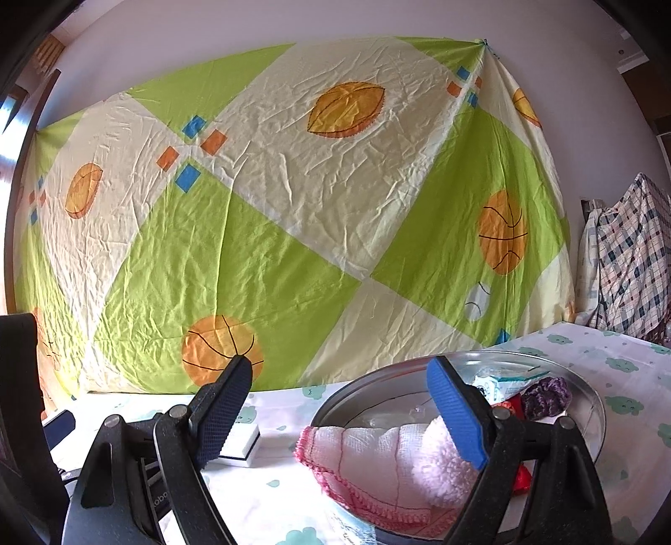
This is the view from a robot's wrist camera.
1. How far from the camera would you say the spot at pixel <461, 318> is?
432 mm.
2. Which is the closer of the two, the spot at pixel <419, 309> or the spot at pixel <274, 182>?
The spot at pixel <274, 182>.
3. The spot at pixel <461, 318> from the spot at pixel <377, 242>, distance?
214 mm.
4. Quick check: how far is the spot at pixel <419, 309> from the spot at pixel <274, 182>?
316 mm.
